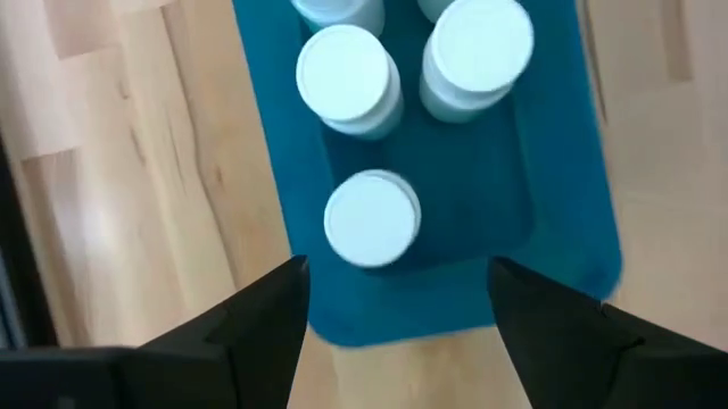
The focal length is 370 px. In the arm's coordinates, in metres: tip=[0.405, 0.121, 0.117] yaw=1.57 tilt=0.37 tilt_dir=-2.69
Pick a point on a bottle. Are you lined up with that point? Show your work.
Bottle: at (347, 73)
Where the gripper would land: (408, 256)
Gap right in the picture ≈ -0.021 m
Gap up in the picture ≈ 0.070 m
Picture right, in the arm's axes = (cos(yaw), sin(yaw)) = (cos(1.57), sin(1.57)) = (0.001, 1.000)
Picture up, in the arm's axes = (-sin(yaw), cos(yaw)) = (-1.000, 0.001)
Move = gap right × picture right + gap up × picture up = -0.021 × (0.001, 1.000) + 0.070 × (-1.000, 0.001) = (-0.070, -0.021) m
Goal = tip + move = (0.405, 0.121) + (-0.070, -0.021) = (0.335, 0.100) m
Length of the move = √((-0.070)² + (-0.021)²) = 0.073 m
Lined up (within 0.02 m)? 0.073 ≥ 0.02, so no
